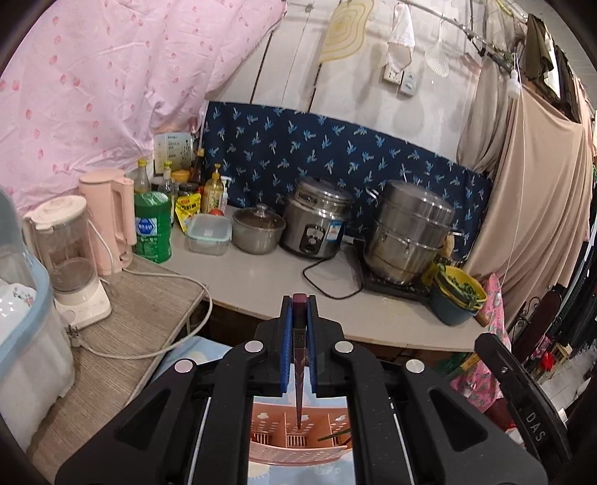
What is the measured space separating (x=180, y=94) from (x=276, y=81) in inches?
18.59

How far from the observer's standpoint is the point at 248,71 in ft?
2.891

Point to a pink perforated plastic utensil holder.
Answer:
(294,450)

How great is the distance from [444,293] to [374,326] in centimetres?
29.6

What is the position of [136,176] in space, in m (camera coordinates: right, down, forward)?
(-0.584, -0.236, 0.649)

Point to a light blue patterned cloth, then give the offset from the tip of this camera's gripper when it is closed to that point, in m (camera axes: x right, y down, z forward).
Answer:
(193,353), offset (-0.228, 0.205, 0.286)

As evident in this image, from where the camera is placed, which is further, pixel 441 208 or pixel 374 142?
pixel 374 142

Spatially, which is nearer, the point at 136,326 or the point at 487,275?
the point at 136,326

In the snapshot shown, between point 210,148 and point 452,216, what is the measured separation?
1056mm

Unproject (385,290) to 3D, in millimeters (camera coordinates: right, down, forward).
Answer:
(296, 165, 735)

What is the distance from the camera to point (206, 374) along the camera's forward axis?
66mm

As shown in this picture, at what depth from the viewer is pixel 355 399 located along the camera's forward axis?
0.170ft

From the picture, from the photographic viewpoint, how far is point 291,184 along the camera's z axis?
101.2cm

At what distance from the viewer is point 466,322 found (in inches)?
27.44

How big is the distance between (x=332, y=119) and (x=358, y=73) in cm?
31.9

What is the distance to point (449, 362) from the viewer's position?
76.1cm

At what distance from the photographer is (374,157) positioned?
0.911 meters

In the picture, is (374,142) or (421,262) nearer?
(421,262)

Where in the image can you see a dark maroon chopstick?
(299, 369)

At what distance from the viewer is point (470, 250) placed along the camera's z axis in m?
0.909
